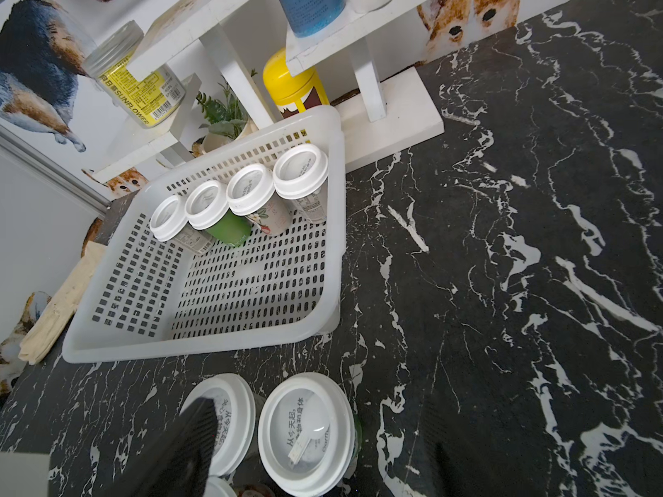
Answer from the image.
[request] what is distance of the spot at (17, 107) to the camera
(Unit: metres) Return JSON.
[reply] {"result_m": 0.554}
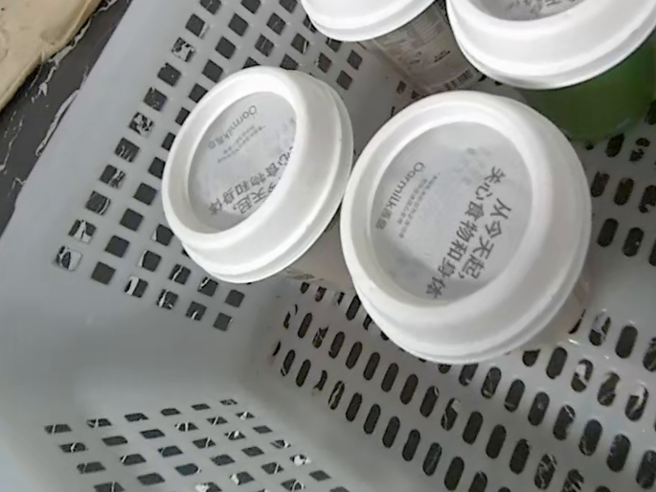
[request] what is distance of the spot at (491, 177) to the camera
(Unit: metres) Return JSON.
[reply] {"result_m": 0.173}
